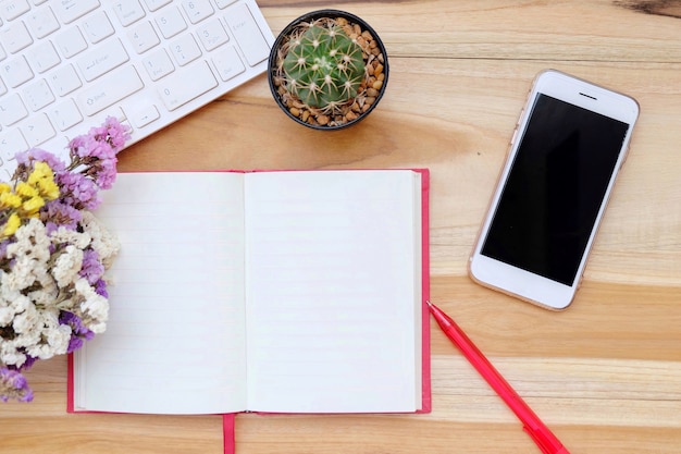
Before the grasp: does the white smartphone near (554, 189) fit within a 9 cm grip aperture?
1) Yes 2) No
1
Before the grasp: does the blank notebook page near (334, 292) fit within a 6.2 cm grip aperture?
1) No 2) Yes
1
